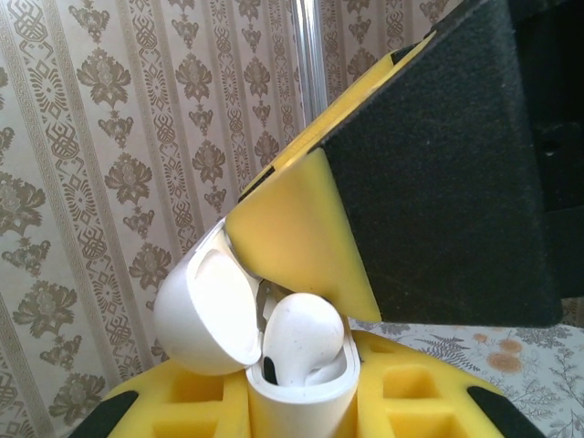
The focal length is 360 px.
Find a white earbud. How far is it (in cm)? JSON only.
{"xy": [305, 328], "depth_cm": 6.3}
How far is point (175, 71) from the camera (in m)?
0.542
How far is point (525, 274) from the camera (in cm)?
6.1
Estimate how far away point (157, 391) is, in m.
0.062
